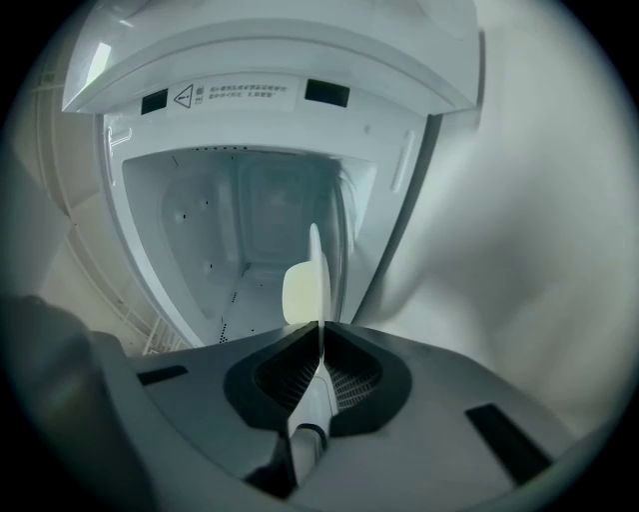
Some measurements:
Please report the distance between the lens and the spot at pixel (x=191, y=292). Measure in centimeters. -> Depth: 15 centimeters.
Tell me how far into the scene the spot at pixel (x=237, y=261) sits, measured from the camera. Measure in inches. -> Roughly 14 inches.
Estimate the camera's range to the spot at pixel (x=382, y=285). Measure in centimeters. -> 16 centimeters.
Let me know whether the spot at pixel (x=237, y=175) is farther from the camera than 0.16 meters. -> yes
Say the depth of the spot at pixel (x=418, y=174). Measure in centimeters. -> I'd say 10 centimeters.
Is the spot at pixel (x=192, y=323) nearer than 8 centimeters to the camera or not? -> no
